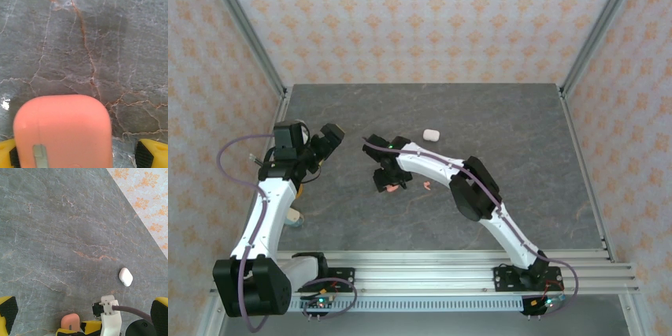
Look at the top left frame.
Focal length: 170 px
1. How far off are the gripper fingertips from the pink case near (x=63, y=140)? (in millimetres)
25 millimetres
